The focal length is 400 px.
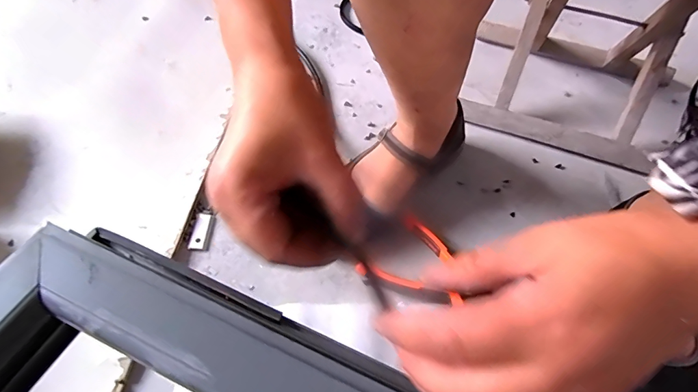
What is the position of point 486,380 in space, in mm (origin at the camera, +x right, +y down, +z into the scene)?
(57, 76, 161)

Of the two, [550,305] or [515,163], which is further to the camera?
[515,163]

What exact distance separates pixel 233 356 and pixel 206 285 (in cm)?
9.4

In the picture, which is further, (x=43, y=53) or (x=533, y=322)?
(x=43, y=53)

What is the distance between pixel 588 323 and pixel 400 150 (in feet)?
1.057

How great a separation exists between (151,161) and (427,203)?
1.187ft

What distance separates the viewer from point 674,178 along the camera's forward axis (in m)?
0.158

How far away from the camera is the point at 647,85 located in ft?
1.657

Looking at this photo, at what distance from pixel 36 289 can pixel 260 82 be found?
0.157 metres

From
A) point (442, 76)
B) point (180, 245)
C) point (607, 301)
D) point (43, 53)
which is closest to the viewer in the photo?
point (607, 301)

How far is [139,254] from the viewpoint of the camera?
29.2 cm

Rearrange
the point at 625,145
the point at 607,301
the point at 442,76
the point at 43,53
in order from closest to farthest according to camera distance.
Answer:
the point at 607,301 < the point at 442,76 < the point at 625,145 < the point at 43,53

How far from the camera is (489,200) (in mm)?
509

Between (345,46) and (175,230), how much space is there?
0.422 m

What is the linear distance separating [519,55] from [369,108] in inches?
8.61

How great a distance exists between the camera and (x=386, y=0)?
9.44 inches

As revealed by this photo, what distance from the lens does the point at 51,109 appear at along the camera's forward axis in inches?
23.26

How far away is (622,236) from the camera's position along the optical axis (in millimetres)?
160

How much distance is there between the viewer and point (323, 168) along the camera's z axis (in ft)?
0.702

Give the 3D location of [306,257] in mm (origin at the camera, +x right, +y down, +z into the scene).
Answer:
(-23, 34, 219)

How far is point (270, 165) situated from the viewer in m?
0.207

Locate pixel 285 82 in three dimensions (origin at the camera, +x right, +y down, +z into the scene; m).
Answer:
(-0.034, -0.061, 0.218)

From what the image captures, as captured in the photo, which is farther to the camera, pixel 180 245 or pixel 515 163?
pixel 515 163
